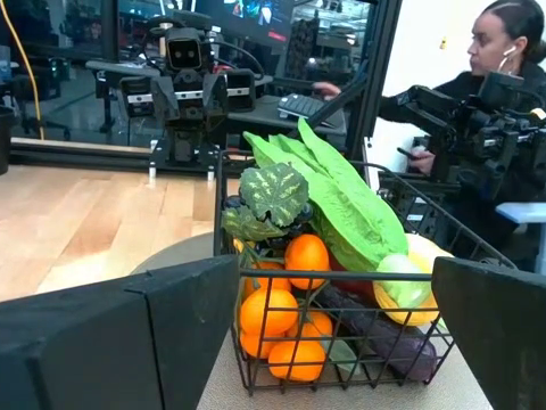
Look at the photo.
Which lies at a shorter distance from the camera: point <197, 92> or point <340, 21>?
point <197, 92>

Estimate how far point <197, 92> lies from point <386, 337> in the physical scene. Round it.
43 cm

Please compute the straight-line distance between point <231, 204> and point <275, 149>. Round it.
14 cm

